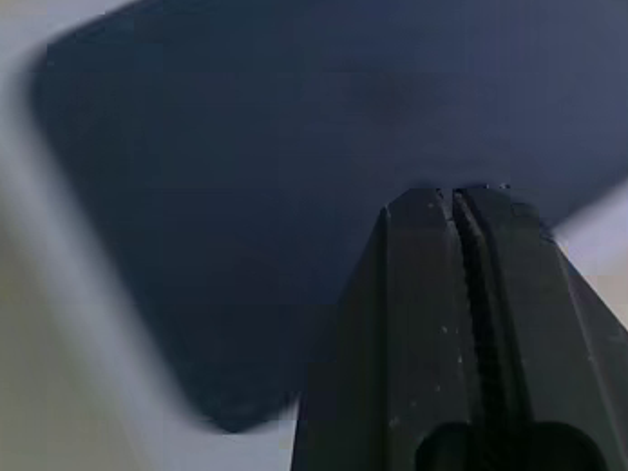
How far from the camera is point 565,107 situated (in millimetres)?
113

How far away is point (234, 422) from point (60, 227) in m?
0.04

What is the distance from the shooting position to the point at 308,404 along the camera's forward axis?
66 millimetres

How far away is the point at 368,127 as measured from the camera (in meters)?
0.11

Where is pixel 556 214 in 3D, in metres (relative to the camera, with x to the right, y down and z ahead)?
(0.038, -0.003, 0.110)

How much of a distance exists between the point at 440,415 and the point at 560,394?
1.0cm

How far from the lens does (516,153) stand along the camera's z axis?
110mm

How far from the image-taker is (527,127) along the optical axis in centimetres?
11.1

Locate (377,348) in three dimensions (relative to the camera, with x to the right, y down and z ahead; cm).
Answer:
(0.6, 1.0, 6.6)

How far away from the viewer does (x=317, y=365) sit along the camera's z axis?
6.9cm

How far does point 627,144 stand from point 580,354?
0.209 feet

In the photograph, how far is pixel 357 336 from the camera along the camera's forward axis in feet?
0.23

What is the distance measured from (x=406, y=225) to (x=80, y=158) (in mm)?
51

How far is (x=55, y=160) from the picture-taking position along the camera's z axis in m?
0.10

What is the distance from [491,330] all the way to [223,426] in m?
0.04

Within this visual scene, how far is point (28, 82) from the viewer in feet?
0.36

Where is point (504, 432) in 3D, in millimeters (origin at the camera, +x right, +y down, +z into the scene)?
(16, 17, 61)

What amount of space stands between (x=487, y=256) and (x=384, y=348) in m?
0.02
